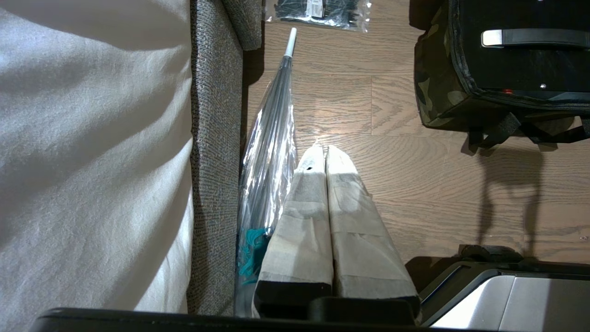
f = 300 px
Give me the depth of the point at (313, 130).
Looking through the camera, the point at (313, 130) is about 64.2 centimetres away.
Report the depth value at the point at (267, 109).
The point at (267, 109) lies at roughly 62.7 centimetres from the camera.
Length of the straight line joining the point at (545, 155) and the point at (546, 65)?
The Euclidean distance from the point at (545, 155) to the point at (546, 65) measures 22.6 centimetres.
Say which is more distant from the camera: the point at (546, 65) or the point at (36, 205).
Of the point at (546, 65) and the point at (36, 205), the one farther from the camera is the point at (546, 65).
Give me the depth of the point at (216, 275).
The distance from the camera to the point at (216, 275) is 38.9 centimetres.
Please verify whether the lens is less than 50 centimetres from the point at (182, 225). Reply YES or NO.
YES
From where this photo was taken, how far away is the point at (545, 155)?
The z-distance from the camera to the point at (545, 155) is 62.2 centimetres.
